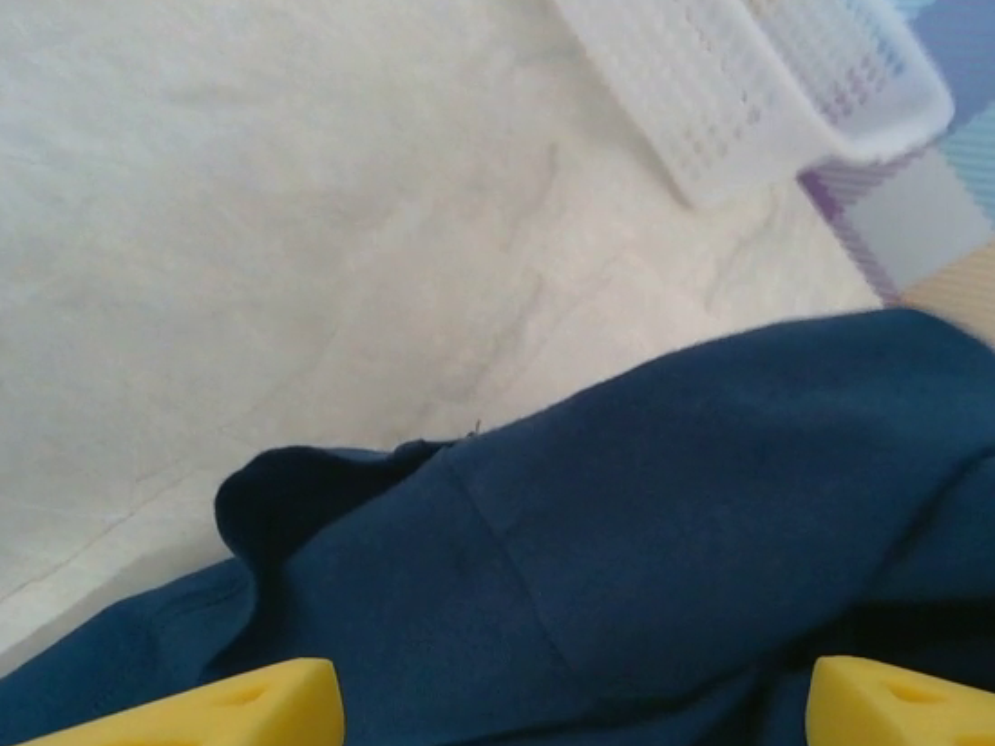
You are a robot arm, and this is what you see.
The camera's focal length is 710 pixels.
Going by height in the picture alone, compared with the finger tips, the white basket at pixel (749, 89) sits higher.
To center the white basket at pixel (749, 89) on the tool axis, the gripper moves 0.093 m right and 0.069 m up.
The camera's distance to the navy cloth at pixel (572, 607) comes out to 0.132 m.
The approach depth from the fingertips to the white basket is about 0.332 m.
